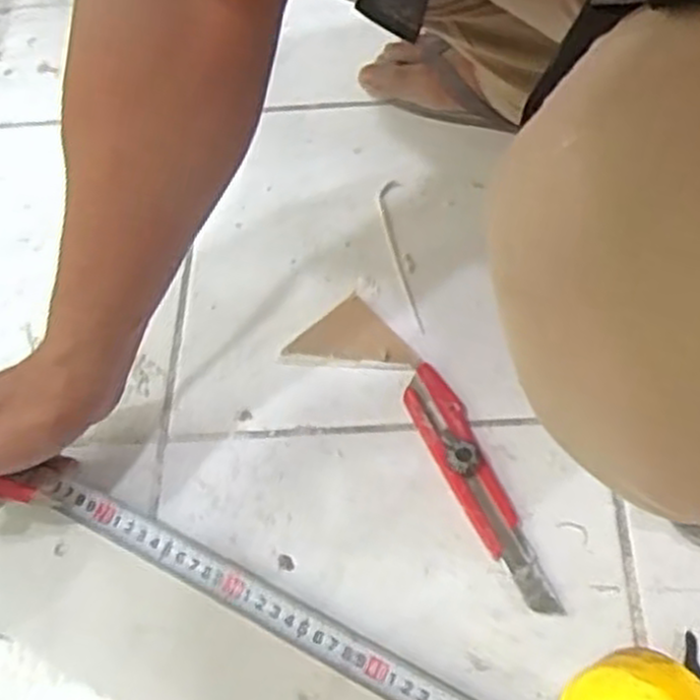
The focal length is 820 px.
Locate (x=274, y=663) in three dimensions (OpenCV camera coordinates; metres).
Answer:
(-0.040, 0.177, 0.486)

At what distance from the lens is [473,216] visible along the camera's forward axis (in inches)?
24.54

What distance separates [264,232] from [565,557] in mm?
324

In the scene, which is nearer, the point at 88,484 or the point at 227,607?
the point at 227,607

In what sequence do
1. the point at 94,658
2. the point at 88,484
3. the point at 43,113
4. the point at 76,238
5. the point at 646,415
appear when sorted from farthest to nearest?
the point at 43,113, the point at 88,484, the point at 94,658, the point at 76,238, the point at 646,415

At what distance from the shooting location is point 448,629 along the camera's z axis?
49.2 cm

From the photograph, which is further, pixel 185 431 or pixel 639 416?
pixel 185 431

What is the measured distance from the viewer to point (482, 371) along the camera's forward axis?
570 millimetres

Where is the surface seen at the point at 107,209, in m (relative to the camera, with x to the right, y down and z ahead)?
(-0.123, -0.074, 0.428)

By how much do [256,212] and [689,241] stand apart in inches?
19.68

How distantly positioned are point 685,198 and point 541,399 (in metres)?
0.078

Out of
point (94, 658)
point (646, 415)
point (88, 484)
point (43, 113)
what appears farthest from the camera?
point (43, 113)

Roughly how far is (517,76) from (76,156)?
0.981 feet

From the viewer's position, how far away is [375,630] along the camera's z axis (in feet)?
1.629

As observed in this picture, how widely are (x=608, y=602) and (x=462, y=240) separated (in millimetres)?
276

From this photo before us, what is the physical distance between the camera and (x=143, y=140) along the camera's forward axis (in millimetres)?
405

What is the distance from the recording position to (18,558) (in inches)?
20.83

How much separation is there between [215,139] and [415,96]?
283 mm

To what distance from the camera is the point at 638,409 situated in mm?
198

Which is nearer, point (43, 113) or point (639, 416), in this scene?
point (639, 416)

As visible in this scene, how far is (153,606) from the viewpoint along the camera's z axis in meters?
0.508

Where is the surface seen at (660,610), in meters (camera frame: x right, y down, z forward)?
(0.185, 0.152, 0.480)

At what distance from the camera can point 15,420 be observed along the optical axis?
0.456 m
